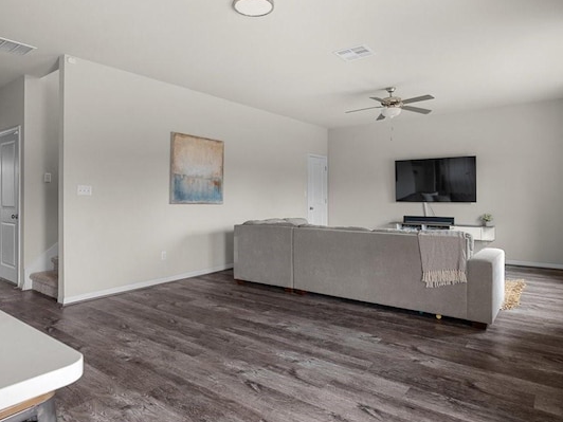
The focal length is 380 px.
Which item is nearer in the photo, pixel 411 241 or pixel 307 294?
pixel 411 241

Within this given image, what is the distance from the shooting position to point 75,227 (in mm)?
4054

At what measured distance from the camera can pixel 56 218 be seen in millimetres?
4879

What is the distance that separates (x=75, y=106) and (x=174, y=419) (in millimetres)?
3467

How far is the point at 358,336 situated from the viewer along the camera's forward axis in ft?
10.2

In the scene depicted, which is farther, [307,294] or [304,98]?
[304,98]

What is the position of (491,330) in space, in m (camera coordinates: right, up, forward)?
(1.78, -1.02, 3.30)

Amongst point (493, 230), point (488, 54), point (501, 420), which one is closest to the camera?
point (501, 420)

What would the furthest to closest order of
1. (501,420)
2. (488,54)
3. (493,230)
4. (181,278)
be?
(493,230) > (181,278) > (488,54) > (501,420)

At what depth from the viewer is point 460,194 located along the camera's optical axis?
6827 millimetres

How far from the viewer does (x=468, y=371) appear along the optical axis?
2.51m

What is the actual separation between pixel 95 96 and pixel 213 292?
2628 mm

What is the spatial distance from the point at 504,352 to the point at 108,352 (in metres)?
2.88

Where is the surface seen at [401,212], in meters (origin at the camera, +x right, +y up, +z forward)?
(2.34, -0.02, 7.51)

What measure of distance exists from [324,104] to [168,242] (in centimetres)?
331

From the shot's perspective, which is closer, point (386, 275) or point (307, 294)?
point (386, 275)

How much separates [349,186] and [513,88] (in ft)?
11.5

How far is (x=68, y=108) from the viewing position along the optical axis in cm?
395

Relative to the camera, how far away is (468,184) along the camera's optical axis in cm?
675

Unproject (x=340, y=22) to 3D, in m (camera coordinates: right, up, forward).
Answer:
(0.51, 1.66, 3.33)

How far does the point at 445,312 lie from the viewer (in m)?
3.47

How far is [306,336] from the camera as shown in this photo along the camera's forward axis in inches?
122

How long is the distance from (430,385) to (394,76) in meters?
3.77
